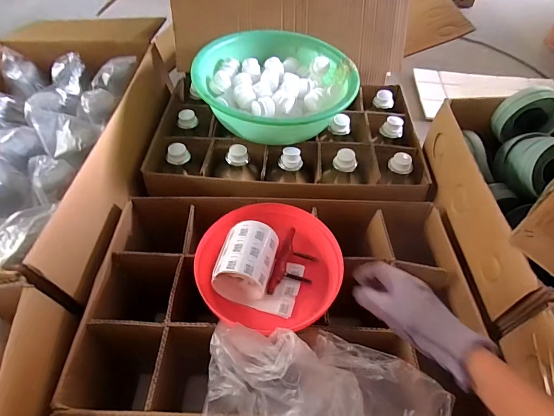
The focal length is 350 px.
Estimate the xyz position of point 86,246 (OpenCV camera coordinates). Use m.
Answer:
(-0.339, 0.069, 0.628)

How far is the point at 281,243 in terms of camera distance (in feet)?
2.020

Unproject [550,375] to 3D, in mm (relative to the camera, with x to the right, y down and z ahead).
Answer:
(341, 209, 439)

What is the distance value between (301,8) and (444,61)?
0.890m

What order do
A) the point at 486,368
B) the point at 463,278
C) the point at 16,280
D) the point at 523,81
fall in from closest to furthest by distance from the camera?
the point at 486,368 → the point at 16,280 → the point at 463,278 → the point at 523,81

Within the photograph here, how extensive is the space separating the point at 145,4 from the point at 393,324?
1915 mm

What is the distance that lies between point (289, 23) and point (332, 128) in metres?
0.301

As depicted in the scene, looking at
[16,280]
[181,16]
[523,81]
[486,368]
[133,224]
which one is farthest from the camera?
[523,81]

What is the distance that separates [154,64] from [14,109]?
352 mm

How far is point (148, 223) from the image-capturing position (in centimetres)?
77.3

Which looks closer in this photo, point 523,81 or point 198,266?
point 198,266

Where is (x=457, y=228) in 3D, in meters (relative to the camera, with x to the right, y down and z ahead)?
(0.343, 0.039, 0.670)

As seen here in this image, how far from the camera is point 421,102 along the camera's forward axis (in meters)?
1.379

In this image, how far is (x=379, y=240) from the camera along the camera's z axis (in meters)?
0.675

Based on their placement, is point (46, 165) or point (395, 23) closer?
point (46, 165)

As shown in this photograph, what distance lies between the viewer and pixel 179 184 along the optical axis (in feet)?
2.489

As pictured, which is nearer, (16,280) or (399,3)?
(16,280)

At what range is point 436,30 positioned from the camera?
42.71 inches

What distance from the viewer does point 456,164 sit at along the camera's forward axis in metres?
0.675

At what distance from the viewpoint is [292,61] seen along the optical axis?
2.980ft

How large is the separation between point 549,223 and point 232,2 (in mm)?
832

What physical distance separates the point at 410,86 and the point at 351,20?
2.225ft

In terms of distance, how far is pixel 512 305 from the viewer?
1.721ft
